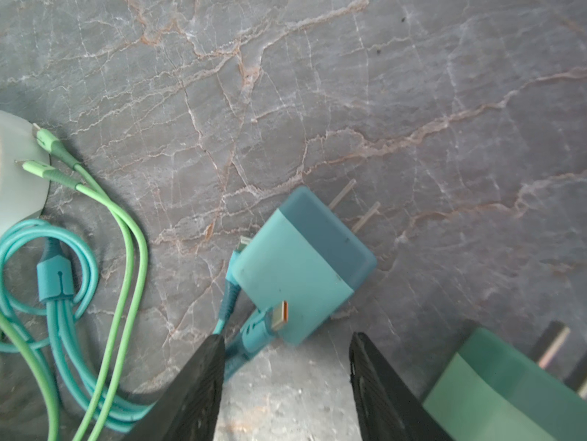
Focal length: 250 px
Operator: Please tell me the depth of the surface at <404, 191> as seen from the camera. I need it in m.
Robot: 0.115
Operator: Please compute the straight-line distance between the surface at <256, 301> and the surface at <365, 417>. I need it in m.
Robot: 0.052
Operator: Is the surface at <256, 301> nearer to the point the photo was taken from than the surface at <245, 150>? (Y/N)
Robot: Y
